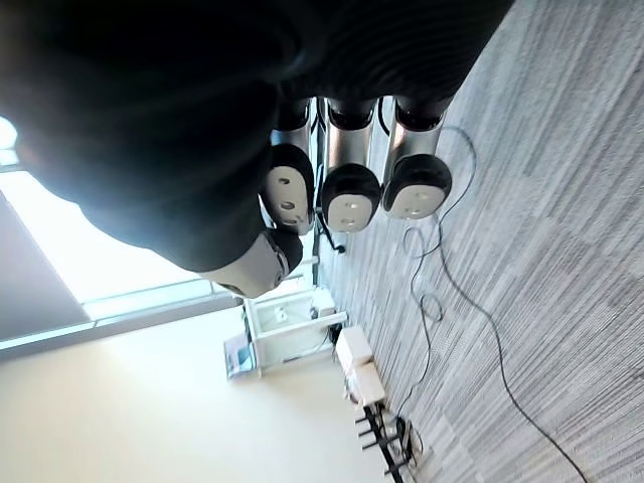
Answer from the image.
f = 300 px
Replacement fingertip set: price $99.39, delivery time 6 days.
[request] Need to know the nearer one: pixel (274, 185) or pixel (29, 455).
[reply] pixel (274, 185)
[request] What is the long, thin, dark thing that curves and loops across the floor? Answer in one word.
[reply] Cable
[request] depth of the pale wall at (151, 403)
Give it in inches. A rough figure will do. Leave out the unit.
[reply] 78
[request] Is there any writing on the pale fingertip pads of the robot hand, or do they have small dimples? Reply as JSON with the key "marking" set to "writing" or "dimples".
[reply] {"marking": "dimples"}
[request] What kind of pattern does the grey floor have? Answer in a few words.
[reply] Thin streaky lines
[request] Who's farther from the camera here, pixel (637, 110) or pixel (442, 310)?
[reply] pixel (442, 310)
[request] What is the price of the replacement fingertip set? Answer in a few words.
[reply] $99.39
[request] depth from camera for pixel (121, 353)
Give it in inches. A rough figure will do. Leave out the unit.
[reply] 87
